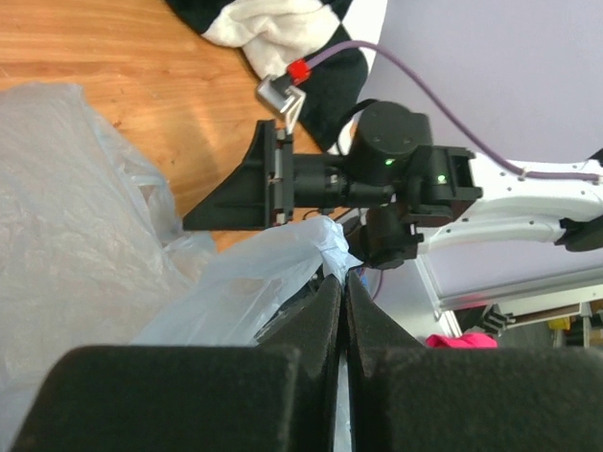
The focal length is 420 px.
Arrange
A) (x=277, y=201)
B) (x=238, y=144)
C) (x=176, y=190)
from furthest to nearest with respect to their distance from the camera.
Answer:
(x=238, y=144), (x=176, y=190), (x=277, y=201)

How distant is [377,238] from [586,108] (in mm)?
457

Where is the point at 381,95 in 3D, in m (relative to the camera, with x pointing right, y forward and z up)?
(0.166, 0.844, 0.271)

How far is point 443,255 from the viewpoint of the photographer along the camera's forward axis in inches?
34.48

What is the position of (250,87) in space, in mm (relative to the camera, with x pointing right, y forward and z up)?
(-72, 616, 202)

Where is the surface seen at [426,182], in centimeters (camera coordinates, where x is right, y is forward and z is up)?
(12.6, 40.6, 4.4)

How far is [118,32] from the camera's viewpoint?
469 mm

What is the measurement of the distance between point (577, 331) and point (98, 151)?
607.4 centimetres

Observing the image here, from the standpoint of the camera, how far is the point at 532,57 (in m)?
0.68

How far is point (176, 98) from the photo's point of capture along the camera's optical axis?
0.51 m

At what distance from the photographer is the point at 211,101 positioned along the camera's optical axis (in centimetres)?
54.7

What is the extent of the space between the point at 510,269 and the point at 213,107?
2.118 ft

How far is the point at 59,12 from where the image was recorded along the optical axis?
426 mm

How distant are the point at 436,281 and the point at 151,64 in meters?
0.70

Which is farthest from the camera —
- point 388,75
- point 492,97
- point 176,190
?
point 388,75

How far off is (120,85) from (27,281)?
0.24 metres

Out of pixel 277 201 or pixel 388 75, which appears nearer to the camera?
pixel 277 201

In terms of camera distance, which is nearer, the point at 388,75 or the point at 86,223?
the point at 86,223

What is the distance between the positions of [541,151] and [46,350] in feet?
2.54

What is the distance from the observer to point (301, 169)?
15.82 inches

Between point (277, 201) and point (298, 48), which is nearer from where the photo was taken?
point (277, 201)

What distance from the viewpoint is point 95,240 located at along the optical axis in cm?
33.9

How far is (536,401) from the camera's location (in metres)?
0.03
